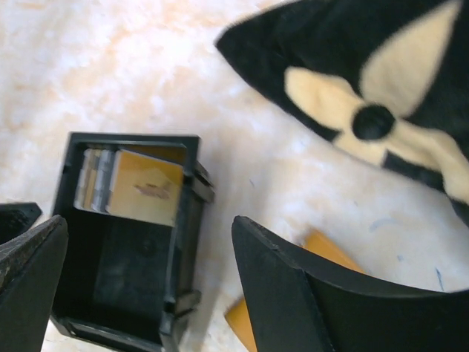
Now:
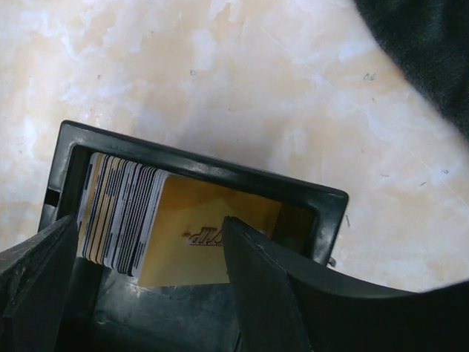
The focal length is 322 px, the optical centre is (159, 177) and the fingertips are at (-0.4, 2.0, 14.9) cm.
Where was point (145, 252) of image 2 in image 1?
[113, 196]
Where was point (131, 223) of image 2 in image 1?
[105, 182]
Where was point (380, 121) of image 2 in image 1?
[258, 123]
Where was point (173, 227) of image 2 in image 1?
[128, 181]
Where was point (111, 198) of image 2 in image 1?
[95, 171]
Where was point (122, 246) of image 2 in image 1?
[102, 196]
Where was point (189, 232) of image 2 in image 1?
[139, 185]
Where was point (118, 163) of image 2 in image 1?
[98, 151]
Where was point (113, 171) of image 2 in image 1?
[96, 156]
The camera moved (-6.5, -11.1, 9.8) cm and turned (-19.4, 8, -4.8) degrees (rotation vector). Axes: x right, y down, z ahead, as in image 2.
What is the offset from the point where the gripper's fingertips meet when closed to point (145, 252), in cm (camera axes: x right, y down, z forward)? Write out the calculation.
Same point in image 1: (113, 196)
Lens distortion: small
Corrected for the turn = (113, 196) rotated by (19.4, -8, 4.8) degrees = (66, 77)
Disparity in y = 77 - 252 = -175 px
Pixels from centre = 77 - 177 = -100 px
Depth = (focal length · move down - pixels from centre · move ahead) / disparity = (322 · (-11.1) - (-100) · 9.8) / (-175) = (-3574.2 - (-980)) / (-175) = -2594.2 / (-175) = 14.8 cm
Right of the camera = (x - centre x) · depth / focal length = (145 - 159) · 14.8 / 322 = -0.6 cm
Down from the camera = (y - centre y) · depth / focal length = (252 - 177) · 14.8 / 322 = 3.4 cm
From the fingertips = (right, down, depth) - fingertips = (-0.6, 3.4, 14.8) - (-0.4, 2.0, 14.9) = (-0.2, 1.4, -0.1) cm
Between the fingers? yes
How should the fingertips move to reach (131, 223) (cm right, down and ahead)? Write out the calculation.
Same point in image 1: (105, 182)
Lens distortion: small
Corrected for the turn = (105, 182) rotated by (19.4, -8, 4.8) degrees = (57, 60)
Disparity in y = 60 - 223 = -163 px
Pixels from centre = 60 - 177 = -117 px
Depth = (focal length · move down - pixels from centre · move ahead) / disparity = (322 · (-11.1) - (-117) · 9.8) / (-163) = (-3574.2 - (-1146.6)) / (-163) = -2427.6 / (-163) = 14.9 cm
Right of the camera = (x - centre x) · depth / focal length = (131 - 159) · 14.9 / 322 = -1.3 cm
Down from the camera = (y - centre y) · depth / focal length = (223 - 177) · 14.9 / 322 = 2.1 cm
From the fingertips = (right, down, depth) - fingertips = (-1.3, 2.1, 14.9) - (-0.4, 2.0, 14.9) = (-0.9, 0.1, 0.0) cm
Between the fingers? yes
